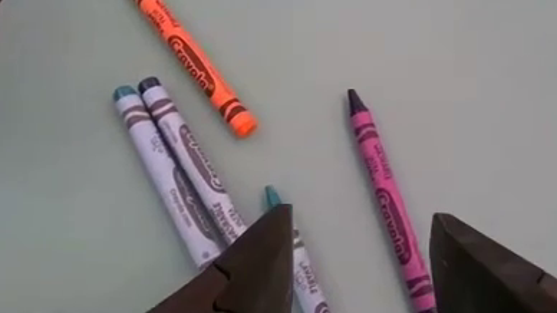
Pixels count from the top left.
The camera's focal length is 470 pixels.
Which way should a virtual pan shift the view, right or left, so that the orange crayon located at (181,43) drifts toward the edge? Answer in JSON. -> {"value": "right"}
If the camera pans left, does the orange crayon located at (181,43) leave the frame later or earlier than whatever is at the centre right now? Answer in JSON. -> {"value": "later"}
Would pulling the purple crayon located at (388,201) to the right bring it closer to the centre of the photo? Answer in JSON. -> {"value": "no"}
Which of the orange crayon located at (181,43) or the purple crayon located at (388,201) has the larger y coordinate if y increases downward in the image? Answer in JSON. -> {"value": "the purple crayon"}
